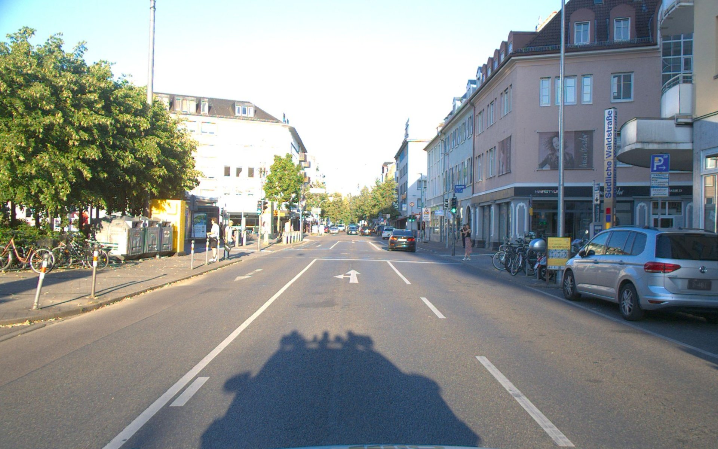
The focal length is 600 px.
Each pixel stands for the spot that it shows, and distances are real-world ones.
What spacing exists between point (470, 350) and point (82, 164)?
1620cm

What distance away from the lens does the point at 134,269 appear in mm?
19147

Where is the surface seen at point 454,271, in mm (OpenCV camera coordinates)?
(3009, 1611, 20141)

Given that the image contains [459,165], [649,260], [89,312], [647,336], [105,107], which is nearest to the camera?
[647,336]

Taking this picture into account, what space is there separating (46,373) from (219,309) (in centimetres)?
451

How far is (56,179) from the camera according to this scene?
1831 cm

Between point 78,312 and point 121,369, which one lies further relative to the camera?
point 78,312

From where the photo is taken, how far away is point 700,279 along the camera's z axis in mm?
10089

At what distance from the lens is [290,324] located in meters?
9.17

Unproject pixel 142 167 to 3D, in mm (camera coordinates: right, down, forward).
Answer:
(-8822, -2016, 23950)

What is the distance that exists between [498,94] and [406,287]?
28.2 meters

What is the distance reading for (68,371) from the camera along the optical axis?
6514 mm

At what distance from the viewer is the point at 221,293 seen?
13.5 meters

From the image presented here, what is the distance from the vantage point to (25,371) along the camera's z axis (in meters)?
6.58

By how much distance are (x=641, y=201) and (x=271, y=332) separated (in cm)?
2985

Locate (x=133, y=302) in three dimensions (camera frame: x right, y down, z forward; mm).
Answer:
(-4706, 1592, 12291)

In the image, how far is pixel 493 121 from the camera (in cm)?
4242

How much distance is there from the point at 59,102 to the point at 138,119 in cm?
485

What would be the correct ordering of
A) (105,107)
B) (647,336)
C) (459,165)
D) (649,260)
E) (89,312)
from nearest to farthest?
(647,336), (649,260), (89,312), (105,107), (459,165)

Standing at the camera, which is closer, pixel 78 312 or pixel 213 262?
pixel 78 312

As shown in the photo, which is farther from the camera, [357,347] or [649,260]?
[649,260]

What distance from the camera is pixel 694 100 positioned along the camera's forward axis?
16.9 m

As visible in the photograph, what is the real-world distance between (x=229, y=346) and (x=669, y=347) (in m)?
5.80
